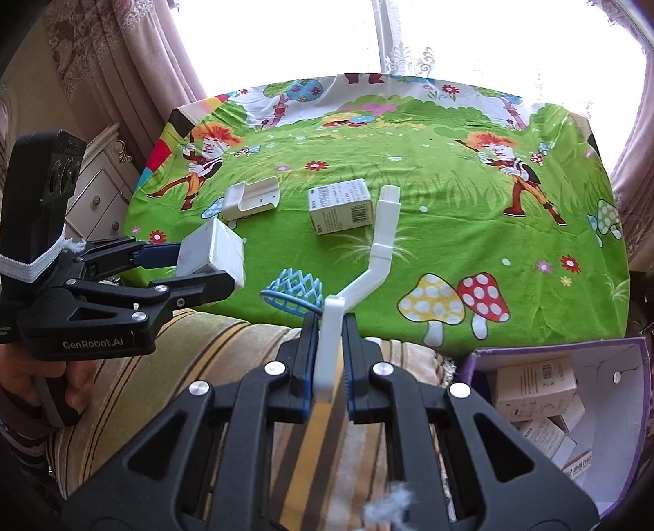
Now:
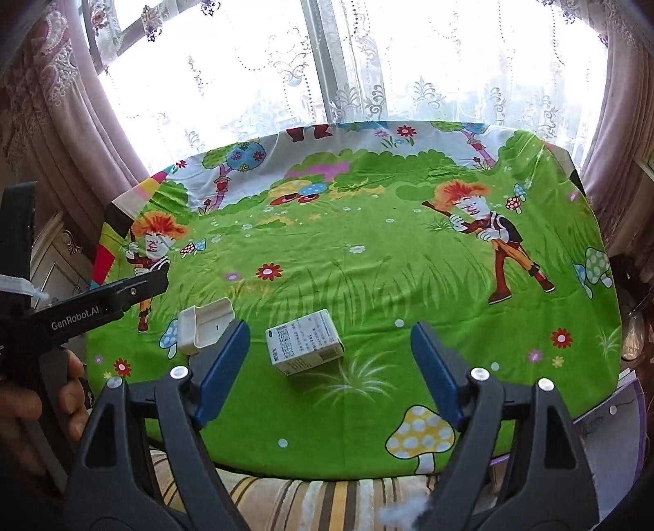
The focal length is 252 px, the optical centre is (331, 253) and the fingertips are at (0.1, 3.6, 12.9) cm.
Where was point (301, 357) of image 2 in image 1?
[336, 208]
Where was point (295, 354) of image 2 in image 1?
[331, 204]
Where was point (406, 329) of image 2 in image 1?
[429, 215]
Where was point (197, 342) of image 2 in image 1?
[241, 207]
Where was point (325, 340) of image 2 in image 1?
[359, 197]
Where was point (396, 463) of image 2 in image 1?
[406, 325]
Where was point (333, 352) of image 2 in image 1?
[363, 212]
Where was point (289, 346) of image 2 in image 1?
[327, 199]
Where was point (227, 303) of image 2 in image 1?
[275, 182]
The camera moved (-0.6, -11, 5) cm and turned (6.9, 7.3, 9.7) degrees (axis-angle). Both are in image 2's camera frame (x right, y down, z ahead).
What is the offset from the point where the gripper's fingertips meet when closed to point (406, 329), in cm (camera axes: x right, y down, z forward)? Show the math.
Match in image 1: (429, 215)
Lens distortion: too large to triangulate
Depth ≈ 25.6 cm
Right of the camera ≈ 8.2 cm
Down from the camera ≈ 8.3 cm
From the fingertips = (right, down, depth) - fingertips = (8.2, 8.3, 25.6) - (0.1, 3.6, 12.9) = (8.1, 4.7, 12.7) cm
Is that point where the fingertips would close? no
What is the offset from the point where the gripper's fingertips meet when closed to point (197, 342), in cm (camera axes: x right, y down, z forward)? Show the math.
Match in image 1: (241, 207)
Lens distortion: too large to triangulate
Depth ≈ 26.9 cm
Right of the camera ≈ -16.8 cm
Down from the camera ≈ 11.1 cm
From the fingertips = (right, down, depth) - fingertips = (-16.8, 11.1, 26.9) - (0.1, 3.6, 12.9) = (-16.9, 7.5, 14.0) cm
Is that point where the fingertips would close? no
